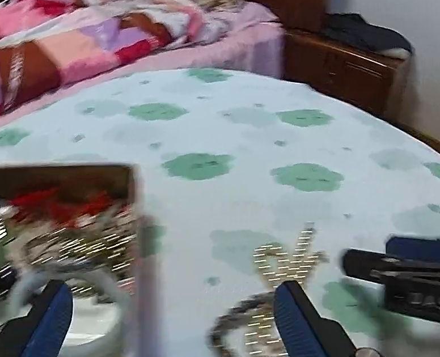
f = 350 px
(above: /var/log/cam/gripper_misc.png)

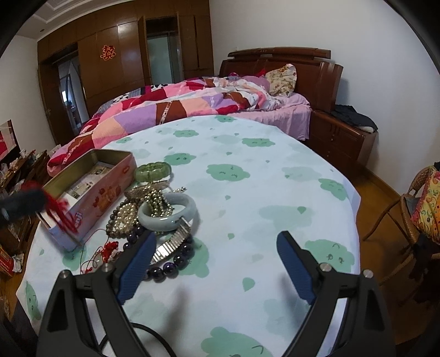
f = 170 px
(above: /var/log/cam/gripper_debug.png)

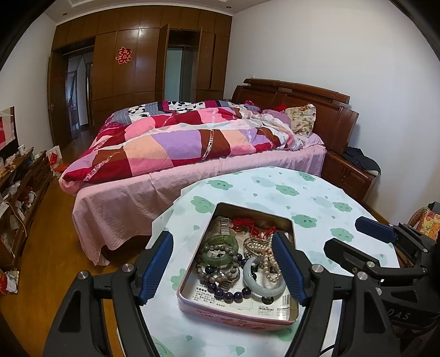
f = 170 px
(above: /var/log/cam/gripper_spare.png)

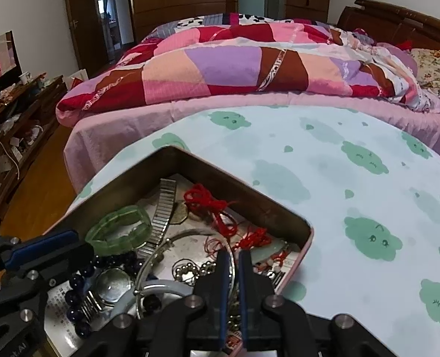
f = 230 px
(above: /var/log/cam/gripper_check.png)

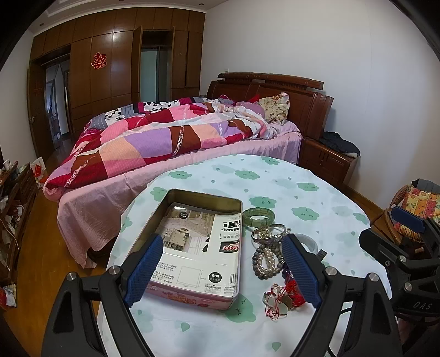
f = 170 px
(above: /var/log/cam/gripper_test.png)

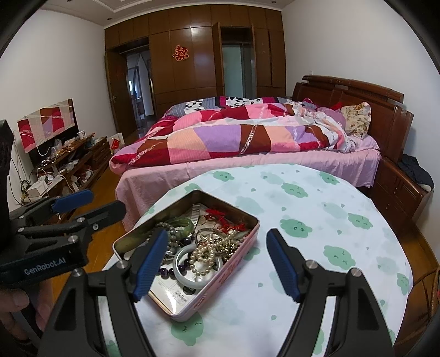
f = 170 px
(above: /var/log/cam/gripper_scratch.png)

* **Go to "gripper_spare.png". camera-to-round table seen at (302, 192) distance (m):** 0.45
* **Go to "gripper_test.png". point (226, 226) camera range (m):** 0.32
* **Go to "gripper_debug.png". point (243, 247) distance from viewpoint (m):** 0.17
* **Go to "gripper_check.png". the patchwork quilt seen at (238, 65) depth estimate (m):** 0.68
